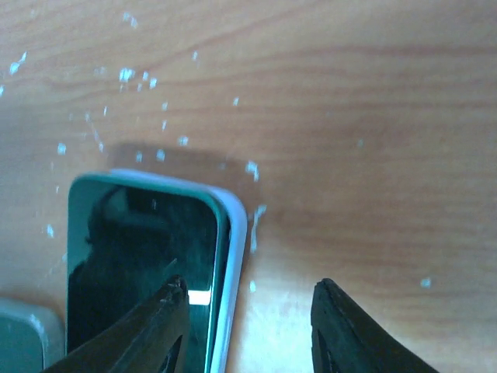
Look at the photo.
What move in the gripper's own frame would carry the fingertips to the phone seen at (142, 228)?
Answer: left 1.7 inches, up 0.1 inches, forward 1.1 inches
